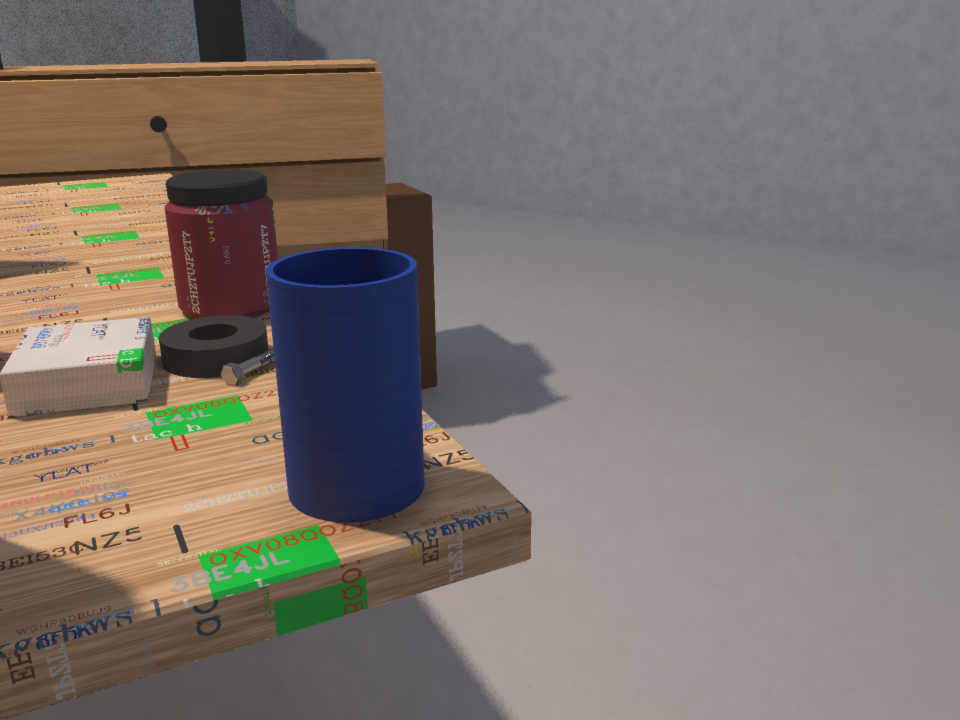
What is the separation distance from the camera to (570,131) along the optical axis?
404.1 cm

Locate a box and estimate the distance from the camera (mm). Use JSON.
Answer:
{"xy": [79, 367], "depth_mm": 514}

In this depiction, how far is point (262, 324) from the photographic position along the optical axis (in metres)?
0.606

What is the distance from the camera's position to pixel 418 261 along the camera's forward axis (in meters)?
2.155

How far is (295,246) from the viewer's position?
1779 millimetres

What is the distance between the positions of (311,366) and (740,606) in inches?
48.82

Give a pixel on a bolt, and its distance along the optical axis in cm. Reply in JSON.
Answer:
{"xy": [241, 369], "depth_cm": 55.6}

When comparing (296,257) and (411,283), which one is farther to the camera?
(296,257)

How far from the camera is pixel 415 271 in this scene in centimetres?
39.2

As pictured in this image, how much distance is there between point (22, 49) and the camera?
135.10 inches

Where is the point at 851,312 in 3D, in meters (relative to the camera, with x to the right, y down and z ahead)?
(1.183, -0.151, 2.829)

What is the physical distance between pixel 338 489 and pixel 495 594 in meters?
1.133

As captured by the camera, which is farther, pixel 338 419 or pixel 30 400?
pixel 30 400

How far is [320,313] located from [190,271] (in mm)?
325

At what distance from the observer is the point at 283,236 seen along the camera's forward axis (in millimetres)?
1682

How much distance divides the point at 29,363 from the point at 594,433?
1617mm

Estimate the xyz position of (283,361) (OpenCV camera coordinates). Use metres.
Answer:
(-0.086, 0.001, 0.389)

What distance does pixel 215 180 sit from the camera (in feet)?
2.138

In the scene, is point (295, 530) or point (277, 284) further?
point (295, 530)
